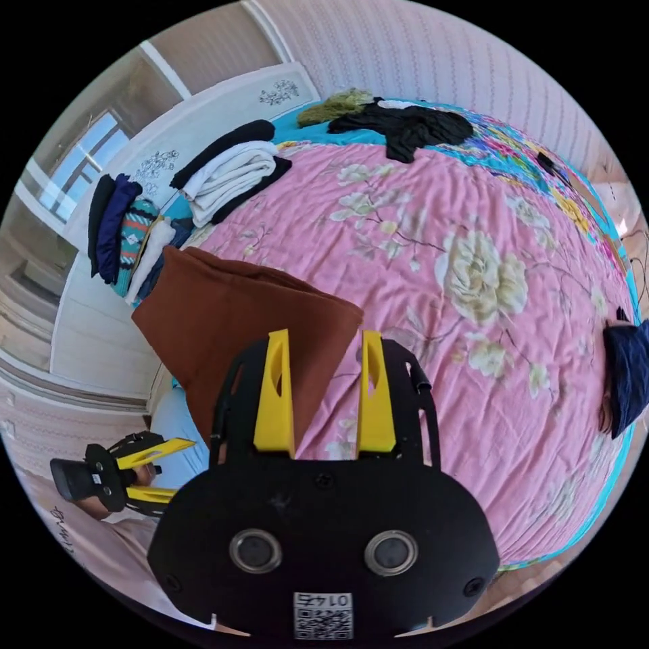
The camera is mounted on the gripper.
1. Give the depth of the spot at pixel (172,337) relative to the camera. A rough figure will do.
About 35cm.
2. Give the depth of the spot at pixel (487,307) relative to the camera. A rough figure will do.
About 25cm.
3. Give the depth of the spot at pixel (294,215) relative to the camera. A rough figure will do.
About 41cm.
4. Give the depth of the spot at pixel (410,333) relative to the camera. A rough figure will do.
About 27cm.
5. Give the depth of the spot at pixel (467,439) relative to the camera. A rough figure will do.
About 20cm.
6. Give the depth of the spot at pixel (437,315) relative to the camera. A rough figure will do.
About 27cm.
